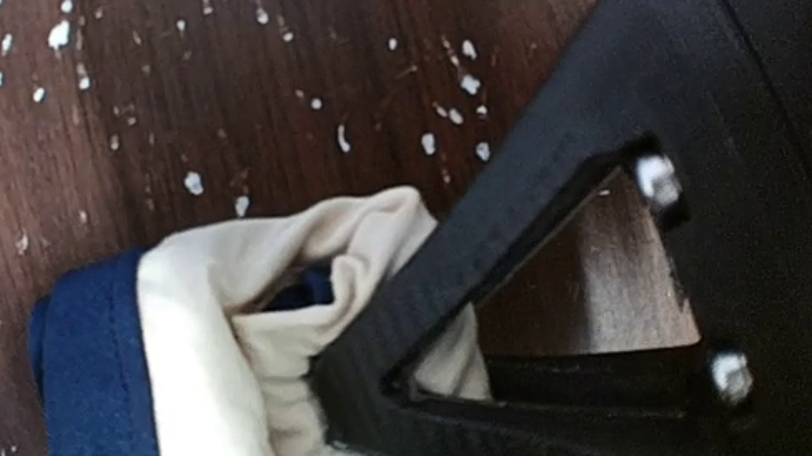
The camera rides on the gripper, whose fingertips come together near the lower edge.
Laterally, the cream cloth seen at (x=245, y=455) lies away from the gripper tips by 14 millimetres left.
